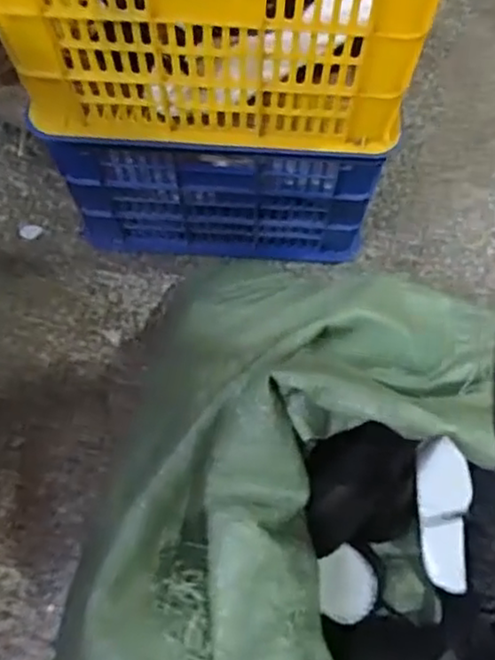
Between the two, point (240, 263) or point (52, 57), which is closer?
point (52, 57)

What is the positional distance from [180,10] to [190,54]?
6.5 cm

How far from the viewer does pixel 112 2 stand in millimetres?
537

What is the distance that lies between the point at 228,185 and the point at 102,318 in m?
0.287

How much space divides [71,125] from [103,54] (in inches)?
4.86

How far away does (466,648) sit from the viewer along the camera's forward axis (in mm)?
809

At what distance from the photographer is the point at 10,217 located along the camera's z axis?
1020 mm

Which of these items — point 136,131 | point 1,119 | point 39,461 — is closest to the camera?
point 136,131

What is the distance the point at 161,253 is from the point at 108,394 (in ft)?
0.696

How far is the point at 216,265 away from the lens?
980 millimetres

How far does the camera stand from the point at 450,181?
40.80 inches

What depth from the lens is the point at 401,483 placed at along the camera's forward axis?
31.82 inches

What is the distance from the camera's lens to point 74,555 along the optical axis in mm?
883

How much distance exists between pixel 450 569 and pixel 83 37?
665 millimetres

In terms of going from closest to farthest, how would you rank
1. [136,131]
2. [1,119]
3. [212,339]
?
[136,131] → [212,339] → [1,119]

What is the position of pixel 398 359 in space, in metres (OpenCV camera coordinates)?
(0.165, 0.025, 0.747)

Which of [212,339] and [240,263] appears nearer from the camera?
[212,339]

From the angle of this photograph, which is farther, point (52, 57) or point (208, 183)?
point (208, 183)

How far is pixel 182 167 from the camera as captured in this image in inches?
30.44

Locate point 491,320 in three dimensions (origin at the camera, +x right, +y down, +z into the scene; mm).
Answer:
(280, -17, 775)

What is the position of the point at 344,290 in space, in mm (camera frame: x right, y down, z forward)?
(106, -49, 739)

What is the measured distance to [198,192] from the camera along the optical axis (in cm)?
83.3

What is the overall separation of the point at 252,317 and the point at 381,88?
0.296 meters
